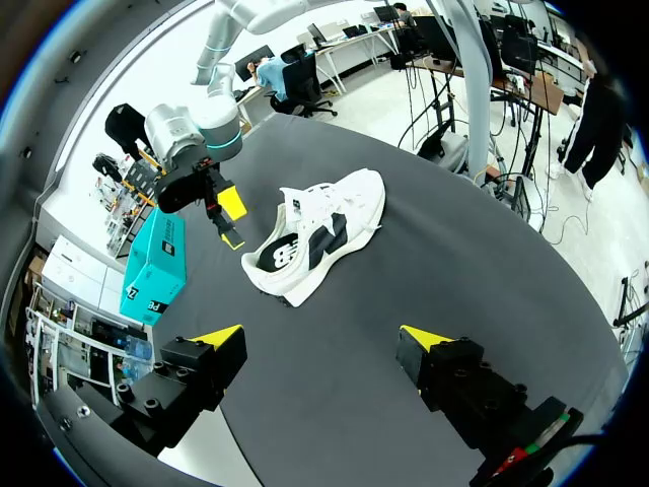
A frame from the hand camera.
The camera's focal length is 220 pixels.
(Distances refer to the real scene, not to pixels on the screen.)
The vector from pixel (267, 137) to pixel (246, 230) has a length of 20.2 inches.
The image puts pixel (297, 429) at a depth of 10.0 inches.
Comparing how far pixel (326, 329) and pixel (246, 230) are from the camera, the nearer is pixel (326, 329).
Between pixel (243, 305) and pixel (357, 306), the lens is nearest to pixel (357, 306).
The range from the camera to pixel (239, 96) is 81.1 inches.
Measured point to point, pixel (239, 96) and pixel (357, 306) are 113.3 inches apart.
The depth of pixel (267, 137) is 32.0 inches.
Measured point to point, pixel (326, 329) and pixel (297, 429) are 7.3 inches apart.
